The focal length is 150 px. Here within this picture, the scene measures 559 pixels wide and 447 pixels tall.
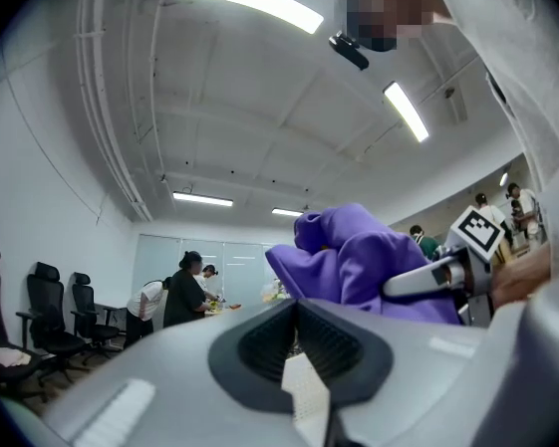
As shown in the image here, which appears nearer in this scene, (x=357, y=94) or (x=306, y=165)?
(x=357, y=94)

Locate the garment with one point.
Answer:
(368, 258)

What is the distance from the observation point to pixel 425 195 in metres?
2.458

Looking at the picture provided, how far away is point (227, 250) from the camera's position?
3769 mm

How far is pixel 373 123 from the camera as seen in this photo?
7.265ft

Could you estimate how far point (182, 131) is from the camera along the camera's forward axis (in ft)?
7.458

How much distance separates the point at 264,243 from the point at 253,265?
2.327 feet

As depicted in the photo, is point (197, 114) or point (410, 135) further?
point (410, 135)

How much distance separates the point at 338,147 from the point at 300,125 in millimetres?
996

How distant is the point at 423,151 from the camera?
2.379m

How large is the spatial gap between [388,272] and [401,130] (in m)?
3.836

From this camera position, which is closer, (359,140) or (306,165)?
(359,140)

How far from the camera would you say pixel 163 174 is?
7.172 feet

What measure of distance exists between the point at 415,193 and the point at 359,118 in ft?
6.963

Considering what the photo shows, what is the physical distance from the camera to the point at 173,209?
3.522 m

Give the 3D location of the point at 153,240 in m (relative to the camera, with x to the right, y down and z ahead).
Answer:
(-3.002, 0.400, 3.049)

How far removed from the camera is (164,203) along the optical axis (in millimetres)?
3460

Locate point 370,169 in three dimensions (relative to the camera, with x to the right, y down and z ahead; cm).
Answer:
(243.1, -146.8, 352.6)
